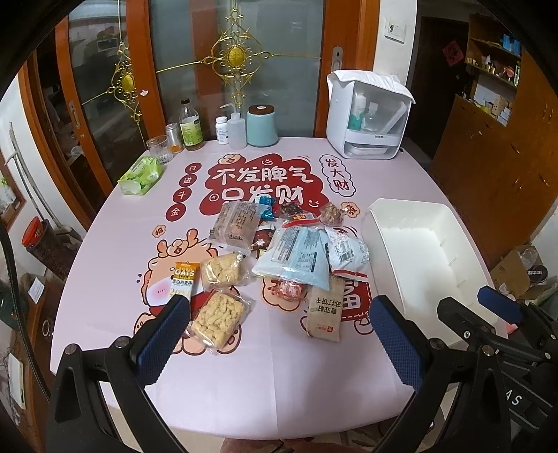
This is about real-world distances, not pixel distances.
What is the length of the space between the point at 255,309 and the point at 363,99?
64.5 centimetres

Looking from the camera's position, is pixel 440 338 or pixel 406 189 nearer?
pixel 440 338

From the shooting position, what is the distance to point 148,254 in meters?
0.41

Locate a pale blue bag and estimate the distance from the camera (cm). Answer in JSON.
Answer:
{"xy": [298, 256], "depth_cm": 36.3}

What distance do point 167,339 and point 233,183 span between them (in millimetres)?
529

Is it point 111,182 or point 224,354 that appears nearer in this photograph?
point 224,354

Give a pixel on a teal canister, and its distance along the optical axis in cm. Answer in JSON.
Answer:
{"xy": [262, 125], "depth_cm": 63.7}

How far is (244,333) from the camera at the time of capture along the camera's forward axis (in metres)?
0.32

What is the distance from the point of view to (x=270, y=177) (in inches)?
22.95

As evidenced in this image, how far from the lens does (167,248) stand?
1.396 feet

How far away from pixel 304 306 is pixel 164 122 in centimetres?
81.3

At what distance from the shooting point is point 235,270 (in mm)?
365

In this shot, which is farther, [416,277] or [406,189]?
[406,189]

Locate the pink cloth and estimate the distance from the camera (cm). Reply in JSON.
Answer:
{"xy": [272, 369], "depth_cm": 28.5}

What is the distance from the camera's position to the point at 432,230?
0.46m

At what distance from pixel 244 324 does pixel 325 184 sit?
1.376ft

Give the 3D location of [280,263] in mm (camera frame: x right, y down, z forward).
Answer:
(6, 45, 350)

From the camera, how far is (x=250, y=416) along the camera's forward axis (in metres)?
0.23

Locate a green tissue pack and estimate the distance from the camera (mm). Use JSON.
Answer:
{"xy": [141, 174], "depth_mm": 545}

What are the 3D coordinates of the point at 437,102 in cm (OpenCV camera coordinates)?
(210.5, -176.0, 180.1)

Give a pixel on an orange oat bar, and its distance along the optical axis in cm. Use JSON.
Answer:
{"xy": [182, 281], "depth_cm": 35.7}

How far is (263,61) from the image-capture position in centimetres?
55.4
